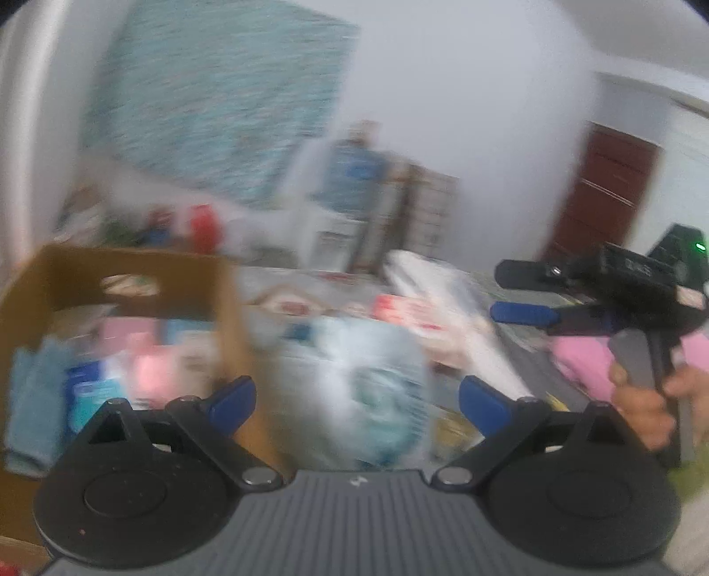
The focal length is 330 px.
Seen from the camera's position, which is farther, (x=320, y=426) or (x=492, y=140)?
(x=492, y=140)

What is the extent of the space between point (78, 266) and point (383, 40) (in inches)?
72.65

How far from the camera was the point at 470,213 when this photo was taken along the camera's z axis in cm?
219.4

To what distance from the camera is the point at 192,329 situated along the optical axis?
40.8 centimetres

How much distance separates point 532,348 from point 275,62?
1.696 metres

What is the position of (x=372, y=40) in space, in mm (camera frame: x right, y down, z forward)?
(73, -1440, 1384)

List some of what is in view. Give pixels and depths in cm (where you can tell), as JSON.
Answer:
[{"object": "patterned rug", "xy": [284, 301], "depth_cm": 60.2}, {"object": "dark red door", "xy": [607, 186], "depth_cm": 206.4}, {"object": "light blue cloth", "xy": [31, 399]}, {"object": "teal wall hanging", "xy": [222, 98], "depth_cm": 133.1}]

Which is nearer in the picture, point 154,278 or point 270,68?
point 154,278

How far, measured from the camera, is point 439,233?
2.014 meters

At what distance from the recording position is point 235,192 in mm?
1633

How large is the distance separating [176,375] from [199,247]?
1.509 meters

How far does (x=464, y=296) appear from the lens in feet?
2.388

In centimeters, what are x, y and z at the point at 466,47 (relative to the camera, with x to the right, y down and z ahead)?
(67.5, -159.6, 152.2)

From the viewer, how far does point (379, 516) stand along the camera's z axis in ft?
0.156

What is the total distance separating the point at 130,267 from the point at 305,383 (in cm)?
28.1

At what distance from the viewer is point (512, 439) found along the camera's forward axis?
0.071 m

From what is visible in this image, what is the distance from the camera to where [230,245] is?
1.652 metres

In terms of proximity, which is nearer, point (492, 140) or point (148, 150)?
point (148, 150)
